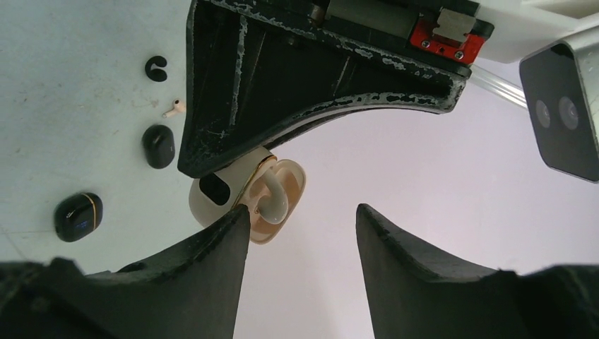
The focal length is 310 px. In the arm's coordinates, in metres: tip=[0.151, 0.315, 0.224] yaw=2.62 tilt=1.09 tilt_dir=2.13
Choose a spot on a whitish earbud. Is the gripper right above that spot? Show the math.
Whitish earbud: pixel (273, 205)
Where the gripper would land: (274, 191)
Gap right in the image ≈ -0.005 m
Gap up in the image ≈ -0.010 m
Image right, in the arm's axes = (cos(yaw), sin(yaw)) = (cos(2.62), sin(2.62)) = (-0.867, 0.498)
Image up, in the arm's axes = (-sin(yaw), cos(yaw)) = (-0.498, -0.867)
Move = gap right * image right + gap up * image up = -0.005 * (-0.867, 0.498) + (-0.010) * (-0.498, -0.867) = (0.009, 0.006) m
Target = tip + move = (0.151, 0.315) + (0.009, 0.006) = (0.160, 0.321) m
Length of the move = sqrt(0.009^2 + 0.006^2) = 0.011 m
Lined up (within 0.02 m)? 0.011 < 0.02, so yes
